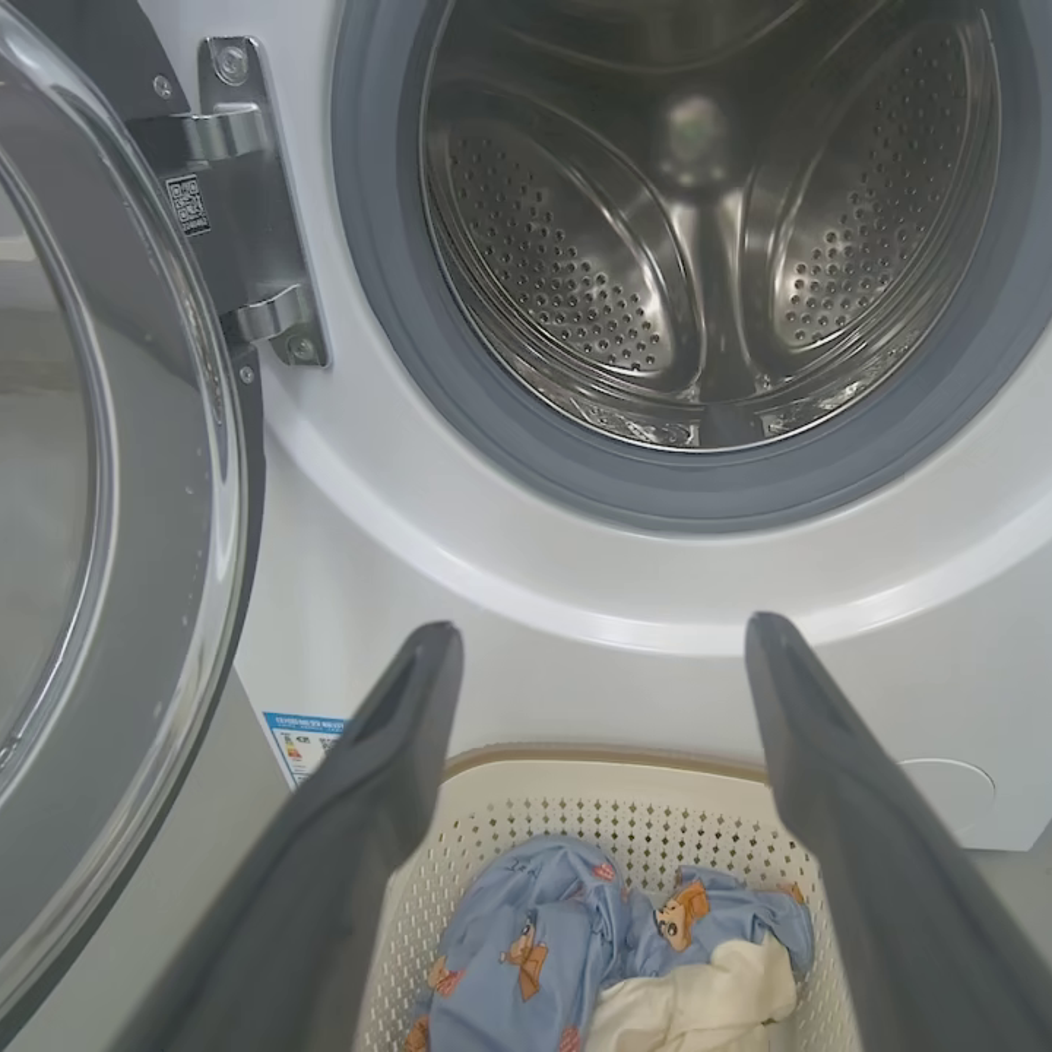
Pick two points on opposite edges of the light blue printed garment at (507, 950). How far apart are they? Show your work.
Real size ≈ 10.3 cm
Endpoints: (447, 928), (604, 985)
Apparent size = sqrt((604 - 447)^2 + (985 - 928)^2) = 167 px
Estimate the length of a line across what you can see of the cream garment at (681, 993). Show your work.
Real size ≈ 11.5 cm
Endpoints: (601, 993), (795, 993)
Apparent size = 795 - 601 = 194 px
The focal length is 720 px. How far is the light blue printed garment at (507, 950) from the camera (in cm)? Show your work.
Depth = focal length * real size / apparent size = 720 * 10.3 / 167 = 44.4 cm
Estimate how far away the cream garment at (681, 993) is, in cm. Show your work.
Depth = focal length * real size / apparent size = 720 * 11.5 / 194 = 42.7 cm
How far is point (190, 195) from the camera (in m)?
0.27
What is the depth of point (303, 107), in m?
0.29
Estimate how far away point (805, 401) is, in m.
0.39
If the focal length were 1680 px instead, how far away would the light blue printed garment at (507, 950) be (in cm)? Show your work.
Depth = focal length * real size / apparent size = 1680 * 10.3 / 167 = 103.6 cm
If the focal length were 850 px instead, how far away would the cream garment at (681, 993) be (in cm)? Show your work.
Depth = focal length * real size / apparent size = 850 * 11.5 / 194 = 50.4 cm
